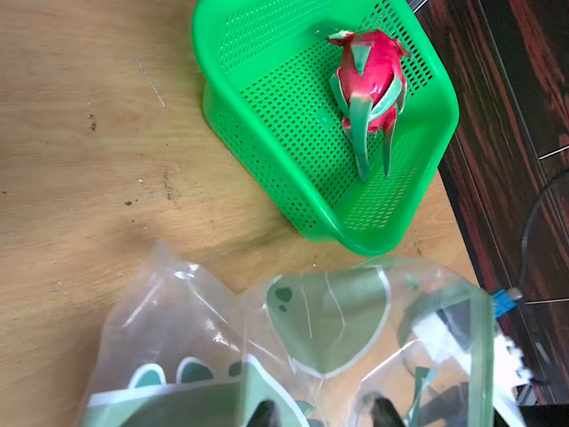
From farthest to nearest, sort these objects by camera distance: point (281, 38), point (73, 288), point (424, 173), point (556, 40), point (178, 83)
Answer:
point (556, 40) → point (281, 38) → point (424, 173) → point (178, 83) → point (73, 288)

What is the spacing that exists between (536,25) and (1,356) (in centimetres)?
70.4

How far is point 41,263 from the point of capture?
0.243 meters

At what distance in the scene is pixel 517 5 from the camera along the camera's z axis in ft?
1.555

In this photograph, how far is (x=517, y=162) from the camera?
0.504m

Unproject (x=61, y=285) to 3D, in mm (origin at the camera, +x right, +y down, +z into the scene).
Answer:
(-158, 49, 245)

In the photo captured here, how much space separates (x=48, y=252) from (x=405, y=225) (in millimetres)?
305

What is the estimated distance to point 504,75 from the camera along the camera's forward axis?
501 millimetres

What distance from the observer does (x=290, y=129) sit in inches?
15.80

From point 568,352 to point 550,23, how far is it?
0.497 metres

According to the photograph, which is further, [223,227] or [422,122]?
[422,122]

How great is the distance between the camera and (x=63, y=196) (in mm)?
262

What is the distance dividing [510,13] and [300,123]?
391mm

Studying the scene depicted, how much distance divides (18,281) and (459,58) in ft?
2.160

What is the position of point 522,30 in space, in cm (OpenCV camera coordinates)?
(37.2, -26.7, 47.3)

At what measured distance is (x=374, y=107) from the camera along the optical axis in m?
0.390

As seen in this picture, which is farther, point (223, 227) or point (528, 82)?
point (528, 82)

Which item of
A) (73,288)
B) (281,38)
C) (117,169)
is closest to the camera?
(73,288)

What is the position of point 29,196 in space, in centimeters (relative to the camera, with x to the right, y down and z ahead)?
(-18.1, -1.0, 25.2)

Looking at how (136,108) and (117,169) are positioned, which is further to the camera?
(136,108)

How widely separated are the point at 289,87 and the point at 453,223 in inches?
14.46

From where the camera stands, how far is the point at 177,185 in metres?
0.311

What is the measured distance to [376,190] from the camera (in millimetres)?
407
